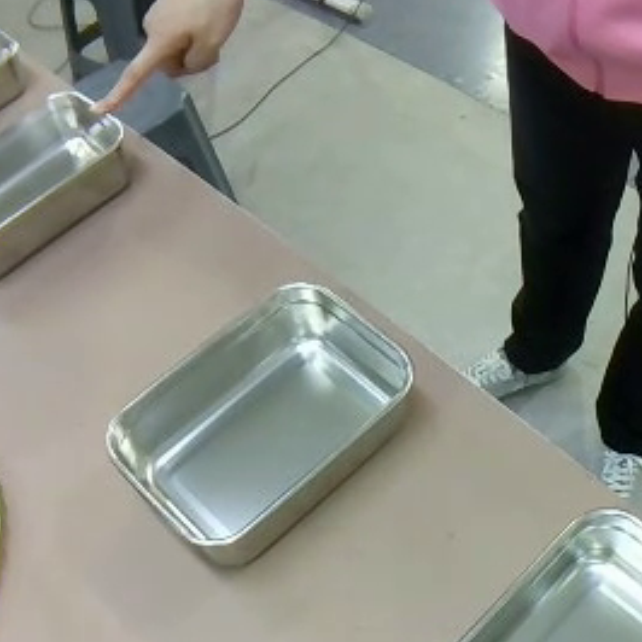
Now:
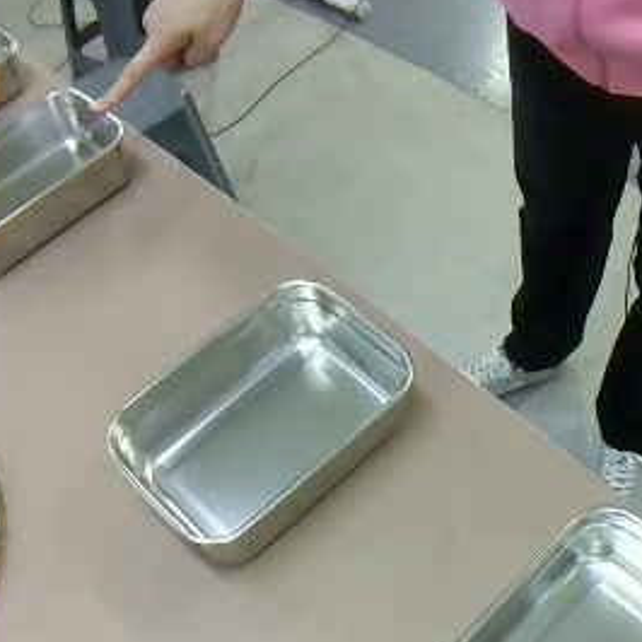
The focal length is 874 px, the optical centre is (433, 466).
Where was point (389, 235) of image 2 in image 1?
[389, 237]
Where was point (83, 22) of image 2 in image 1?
[83, 24]
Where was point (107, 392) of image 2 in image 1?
[108, 394]
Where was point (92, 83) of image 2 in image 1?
[93, 85]
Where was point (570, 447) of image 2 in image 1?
[571, 449]
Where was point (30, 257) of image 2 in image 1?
[31, 259]
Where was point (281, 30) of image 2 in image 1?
[280, 32]
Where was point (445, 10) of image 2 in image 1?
[445, 13]
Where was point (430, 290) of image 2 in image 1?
[430, 292]
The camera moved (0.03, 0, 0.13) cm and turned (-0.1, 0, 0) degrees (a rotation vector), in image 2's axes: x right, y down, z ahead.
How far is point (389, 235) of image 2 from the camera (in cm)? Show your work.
Match in image 1: (389, 237)
Lens distortion: small
Corrected for the turn = (389, 237) rotated by (0.1, 0, 0) degrees = (389, 235)
Parallax in x = 389 - 389 = 0 px, too small to triangulate
Estimated depth ≈ 185.6 cm
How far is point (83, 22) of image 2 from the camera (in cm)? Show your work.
Match in image 1: (83, 24)
Lens distortion: too large to triangulate
Estimated depth ≈ 238.2 cm
